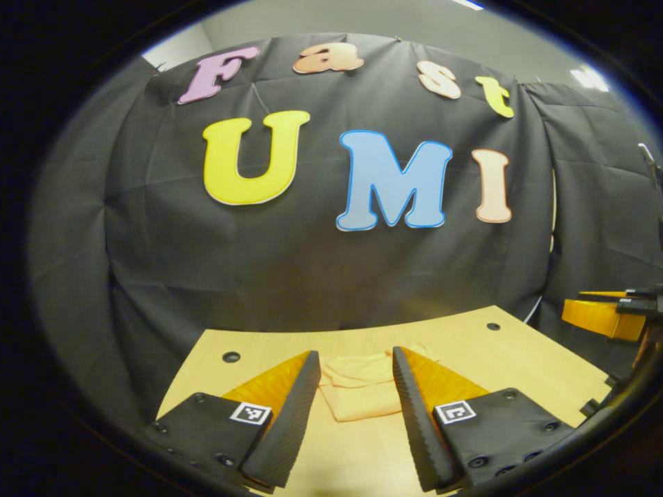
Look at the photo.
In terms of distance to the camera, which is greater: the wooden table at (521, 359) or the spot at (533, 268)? the spot at (533, 268)
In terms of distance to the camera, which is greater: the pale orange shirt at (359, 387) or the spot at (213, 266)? the spot at (213, 266)
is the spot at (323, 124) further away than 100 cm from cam no
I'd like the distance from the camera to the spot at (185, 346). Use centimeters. around 68.4 cm
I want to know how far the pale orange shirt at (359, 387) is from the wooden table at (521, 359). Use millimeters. around 508 mm
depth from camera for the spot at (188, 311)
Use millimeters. around 663 mm
